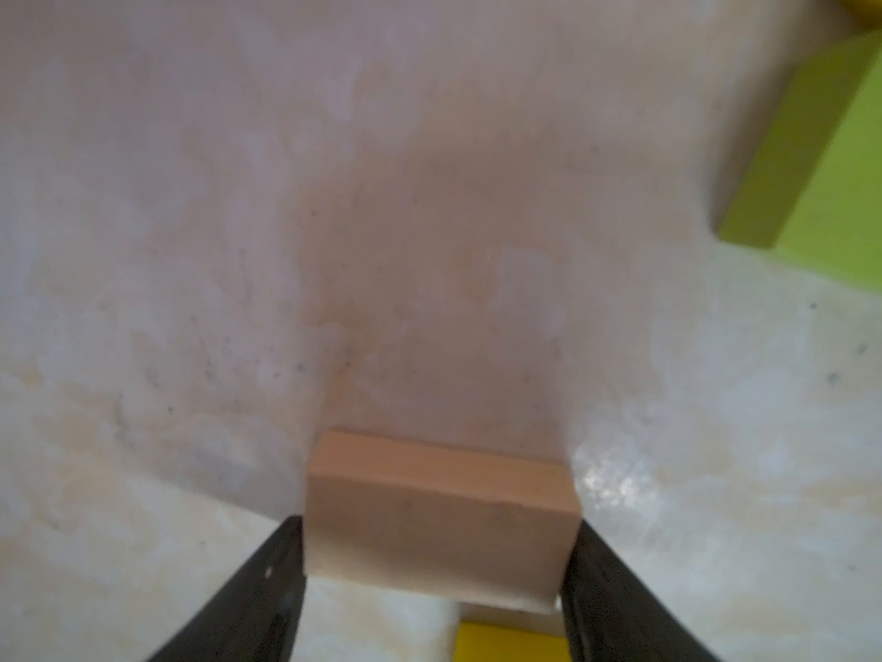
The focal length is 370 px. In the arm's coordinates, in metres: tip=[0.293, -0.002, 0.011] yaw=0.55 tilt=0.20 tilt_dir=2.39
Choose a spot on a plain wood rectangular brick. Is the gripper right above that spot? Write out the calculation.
Plain wood rectangular brick: pixel (437, 492)
Spot straight below the gripper: (430, 537)
Offset right in the image ≈ 0.002 m
Offset up in the image ≈ 0.022 m
Image right, in the arm's axes = (cos(yaw), sin(yaw)) = (cos(0.55), sin(0.55)) = (0.853, 0.523)
Image up, in the arm's axes = (-sin(yaw), cos(yaw)) = (-0.523, 0.853)
Move = offset right × image right + offset up × image up = 0.002 × (0.853, 0.523) + 0.022 × (-0.523, 0.853) = (-0.010, 0.020) m
New position = tip + move = (0.293, -0.002) + (-0.010, 0.020) = (0.283, 0.018) m
Length of the move = √((-0.010)² + 0.020²) = 0.022 m
Lined up (within 0.02 m)? 0.022 ≥ 0.02, so no
